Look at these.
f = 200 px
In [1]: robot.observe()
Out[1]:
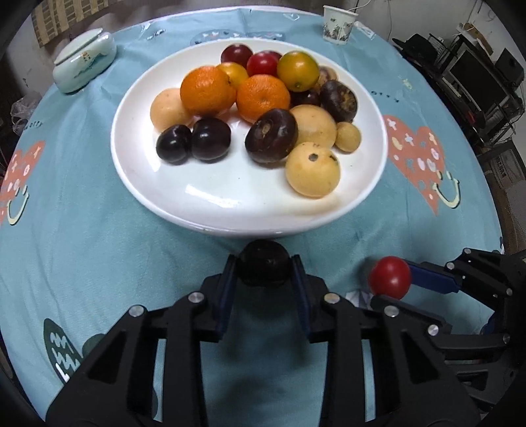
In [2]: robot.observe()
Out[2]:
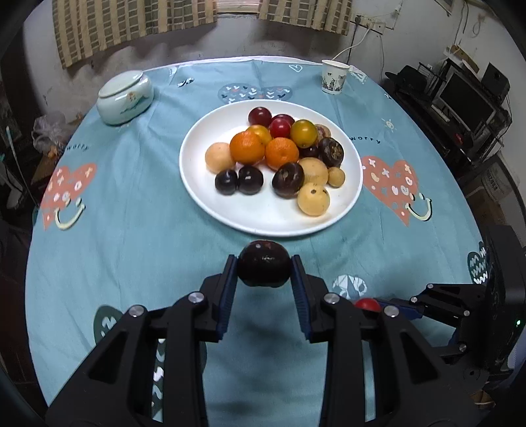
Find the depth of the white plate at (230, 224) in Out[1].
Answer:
11.4 cm
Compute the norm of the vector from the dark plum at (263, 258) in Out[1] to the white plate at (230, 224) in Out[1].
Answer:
2.7 cm
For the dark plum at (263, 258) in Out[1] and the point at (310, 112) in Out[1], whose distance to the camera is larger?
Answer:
the point at (310, 112) in Out[1]
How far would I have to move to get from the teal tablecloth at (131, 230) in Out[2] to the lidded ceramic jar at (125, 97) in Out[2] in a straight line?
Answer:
26.7 cm
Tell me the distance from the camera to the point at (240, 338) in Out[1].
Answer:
11.5 cm
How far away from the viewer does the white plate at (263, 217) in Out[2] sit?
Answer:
23.6 cm
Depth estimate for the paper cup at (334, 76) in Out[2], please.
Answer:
38.9 cm
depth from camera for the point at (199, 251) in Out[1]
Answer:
13.3 cm
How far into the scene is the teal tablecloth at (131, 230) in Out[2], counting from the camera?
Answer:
21.4 cm
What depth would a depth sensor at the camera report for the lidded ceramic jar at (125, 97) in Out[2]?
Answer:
27.7 cm
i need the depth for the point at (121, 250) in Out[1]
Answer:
12.4 cm
